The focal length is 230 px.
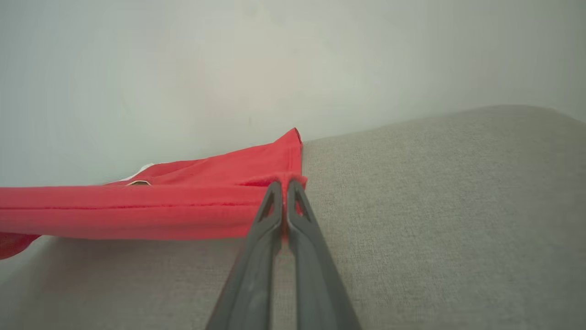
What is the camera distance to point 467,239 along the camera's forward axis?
181 mm

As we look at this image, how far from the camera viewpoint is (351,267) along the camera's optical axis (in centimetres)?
18.8

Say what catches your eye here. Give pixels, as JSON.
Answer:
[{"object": "garment", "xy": [138, 206]}]

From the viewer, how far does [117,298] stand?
0.227 meters

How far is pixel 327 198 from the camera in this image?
0.264 meters

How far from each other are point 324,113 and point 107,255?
0.421 m

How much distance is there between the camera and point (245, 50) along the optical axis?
411mm

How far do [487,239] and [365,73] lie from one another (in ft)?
1.118

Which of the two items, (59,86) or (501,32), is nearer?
(501,32)

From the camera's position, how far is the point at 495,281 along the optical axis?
15.2 cm

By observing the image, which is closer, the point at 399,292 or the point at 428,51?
the point at 399,292

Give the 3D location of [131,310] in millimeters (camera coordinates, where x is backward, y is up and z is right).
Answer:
(-209, -123, -156)

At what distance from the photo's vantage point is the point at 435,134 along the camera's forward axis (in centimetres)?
32.3

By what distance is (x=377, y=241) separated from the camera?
7.92 inches

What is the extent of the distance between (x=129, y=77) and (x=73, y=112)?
212 millimetres

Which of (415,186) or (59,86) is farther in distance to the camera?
(59,86)

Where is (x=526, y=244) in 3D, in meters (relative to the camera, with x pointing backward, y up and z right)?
(-0.165, -0.048, 0.180)

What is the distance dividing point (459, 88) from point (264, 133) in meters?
0.390
